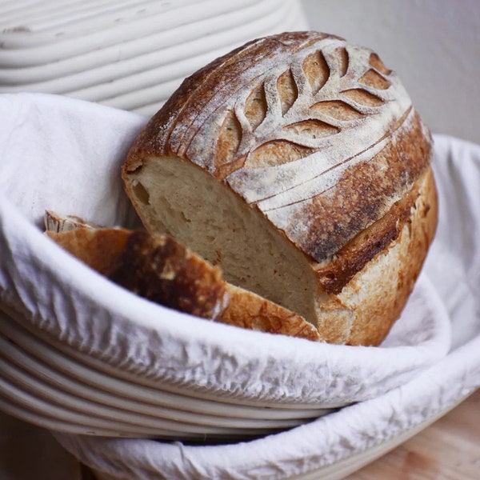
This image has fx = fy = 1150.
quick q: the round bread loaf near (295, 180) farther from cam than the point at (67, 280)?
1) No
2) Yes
2) Yes
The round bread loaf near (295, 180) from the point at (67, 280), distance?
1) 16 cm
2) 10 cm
1) 16 cm
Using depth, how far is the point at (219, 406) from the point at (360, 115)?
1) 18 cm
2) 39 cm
1) 18 cm
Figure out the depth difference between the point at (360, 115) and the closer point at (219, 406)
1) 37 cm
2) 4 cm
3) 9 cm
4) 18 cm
3) 9 cm
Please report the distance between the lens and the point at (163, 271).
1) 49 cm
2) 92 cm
1) 49 cm
